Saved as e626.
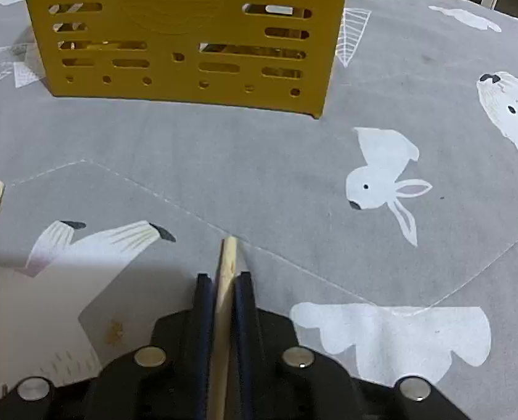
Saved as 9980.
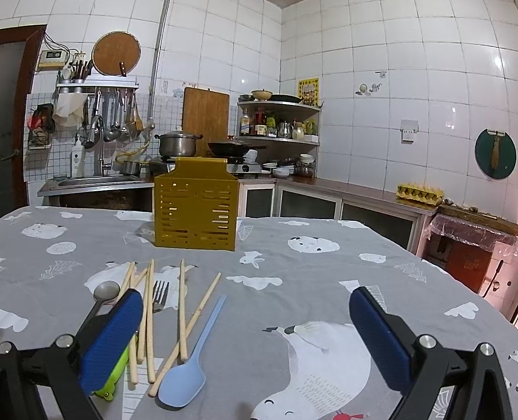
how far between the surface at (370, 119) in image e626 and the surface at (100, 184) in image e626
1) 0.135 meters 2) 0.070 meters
1
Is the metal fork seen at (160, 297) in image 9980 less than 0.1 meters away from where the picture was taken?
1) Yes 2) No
2
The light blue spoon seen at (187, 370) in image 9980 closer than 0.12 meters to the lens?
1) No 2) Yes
1
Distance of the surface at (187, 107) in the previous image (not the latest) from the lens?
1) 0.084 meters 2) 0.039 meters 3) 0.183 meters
3
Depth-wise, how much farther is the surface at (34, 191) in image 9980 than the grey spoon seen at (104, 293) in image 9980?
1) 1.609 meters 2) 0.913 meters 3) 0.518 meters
2
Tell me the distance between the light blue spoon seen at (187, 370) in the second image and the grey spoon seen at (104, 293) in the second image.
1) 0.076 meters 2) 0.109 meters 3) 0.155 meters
3
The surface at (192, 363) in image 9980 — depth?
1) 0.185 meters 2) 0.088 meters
1
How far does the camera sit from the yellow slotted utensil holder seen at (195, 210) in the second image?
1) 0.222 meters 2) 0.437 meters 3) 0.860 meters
2
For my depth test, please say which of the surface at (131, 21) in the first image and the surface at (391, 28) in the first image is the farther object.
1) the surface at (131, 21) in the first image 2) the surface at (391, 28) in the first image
2
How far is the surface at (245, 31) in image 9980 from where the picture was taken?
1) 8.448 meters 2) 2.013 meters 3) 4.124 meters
2
